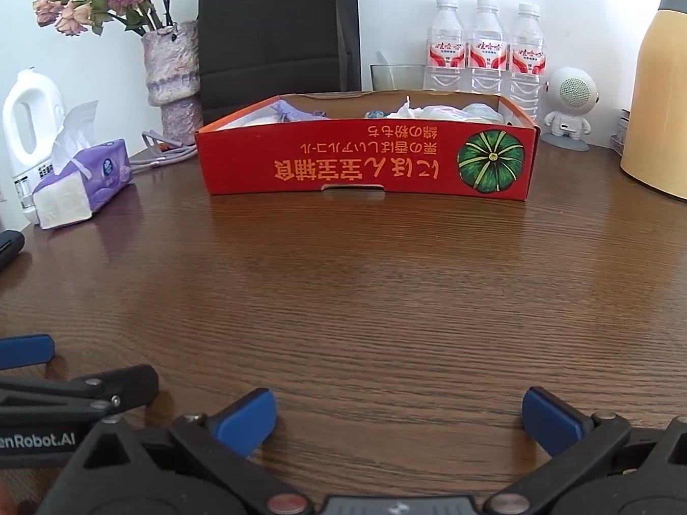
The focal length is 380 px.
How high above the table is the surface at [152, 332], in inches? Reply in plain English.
Measured up from the table, the surface at [152, 332] is at 0.0in.
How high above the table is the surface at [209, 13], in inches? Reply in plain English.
Relative to the table, the height of the surface at [209, 13] is 9.2in.
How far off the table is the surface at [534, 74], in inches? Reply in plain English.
Relative to the table, the height of the surface at [534, 74] is 4.2in.
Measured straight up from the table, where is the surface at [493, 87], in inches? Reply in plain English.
Measured up from the table, the surface at [493, 87] is at 3.0in.
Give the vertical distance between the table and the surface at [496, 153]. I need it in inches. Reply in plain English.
Relative to the table, the height of the surface at [496, 153] is 1.7in.
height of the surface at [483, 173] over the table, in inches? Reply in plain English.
The surface at [483, 173] is 1.0in above the table.
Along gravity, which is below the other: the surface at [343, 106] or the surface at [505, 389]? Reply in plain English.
The one that's lower is the surface at [505, 389].
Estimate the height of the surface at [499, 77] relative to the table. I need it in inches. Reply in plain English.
Measured up from the table, the surface at [499, 77] is at 3.7in.
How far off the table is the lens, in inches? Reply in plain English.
The lens's height over the table is 5.2in.
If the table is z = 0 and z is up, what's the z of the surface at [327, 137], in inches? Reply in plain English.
The surface at [327, 137] is 2.1in above the table.
